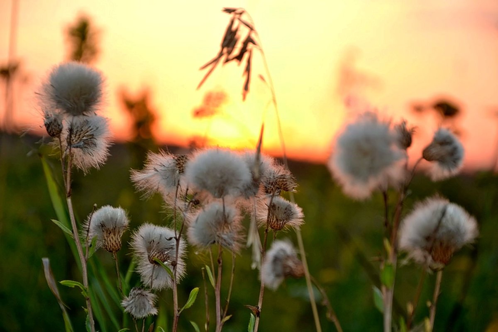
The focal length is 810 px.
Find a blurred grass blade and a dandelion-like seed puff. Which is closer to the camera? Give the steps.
Blurred grass blade: pixel (59, 207), depth ≈ 32.6 cm
Dandelion-like seed puff: pixel (367, 157), depth ≈ 26.6 cm
Compare the depths: 26.6 < 32.6
Closer to the camera: dandelion-like seed puff
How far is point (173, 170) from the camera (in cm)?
29.1
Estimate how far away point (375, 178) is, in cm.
26.6
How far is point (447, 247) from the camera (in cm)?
30.3
